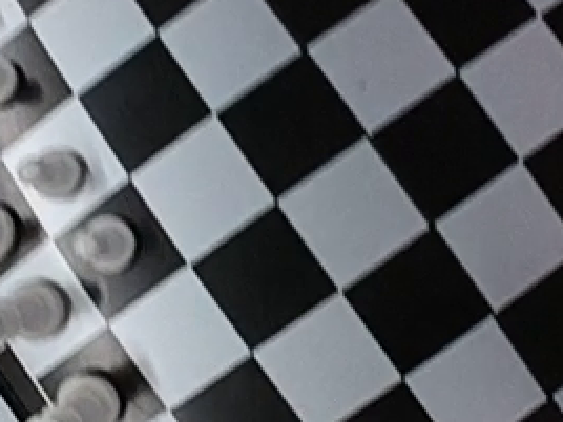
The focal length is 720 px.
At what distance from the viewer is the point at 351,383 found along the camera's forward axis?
203 mm

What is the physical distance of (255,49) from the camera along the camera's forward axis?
8.16 inches

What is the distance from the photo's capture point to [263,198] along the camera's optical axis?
0.206 meters

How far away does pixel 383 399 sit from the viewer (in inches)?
7.95

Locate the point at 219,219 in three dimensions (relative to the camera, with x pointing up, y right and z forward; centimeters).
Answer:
(-0.2, -1.8, 20.7)

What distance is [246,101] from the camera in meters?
0.207

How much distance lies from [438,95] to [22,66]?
0.422 ft

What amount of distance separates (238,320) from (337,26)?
0.296ft

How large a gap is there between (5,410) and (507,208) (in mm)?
179

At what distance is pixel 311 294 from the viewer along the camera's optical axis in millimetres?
204

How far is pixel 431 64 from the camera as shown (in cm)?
20.2

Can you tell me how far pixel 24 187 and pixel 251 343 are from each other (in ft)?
0.279

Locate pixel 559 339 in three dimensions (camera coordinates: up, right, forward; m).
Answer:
(-0.037, 0.081, 0.197)

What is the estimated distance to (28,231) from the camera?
21.3cm

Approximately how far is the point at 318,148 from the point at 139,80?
0.057 metres

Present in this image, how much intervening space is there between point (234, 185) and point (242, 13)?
5.1 cm

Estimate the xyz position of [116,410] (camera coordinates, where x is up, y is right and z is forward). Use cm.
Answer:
(-5.9, -5.0, 20.6)

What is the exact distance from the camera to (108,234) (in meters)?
0.205
